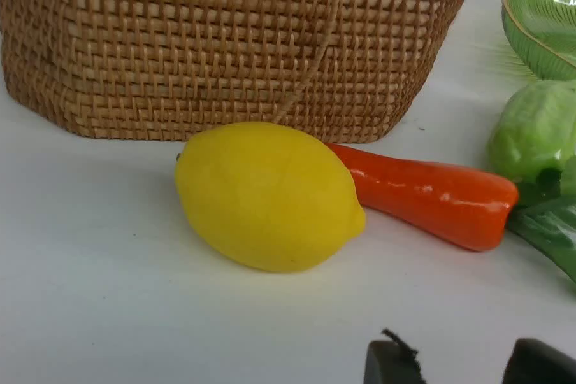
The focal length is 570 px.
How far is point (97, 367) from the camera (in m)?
0.223
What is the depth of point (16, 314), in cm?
23.2
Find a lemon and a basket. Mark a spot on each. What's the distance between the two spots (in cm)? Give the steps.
Lemon: at (268, 194), depth ≈ 23.9 cm
Basket: at (205, 63), depth ≈ 29.3 cm
Gap across the image ≈ 7.6 cm
Depth gap = 29.3 - 23.9 = 5.4 cm
Total distance = sqrt(gap across the image^2 + depth gap^2) = sqrt(7.6^2 + 5.4^2) = 9.3 cm
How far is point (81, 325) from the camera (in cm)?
23.5
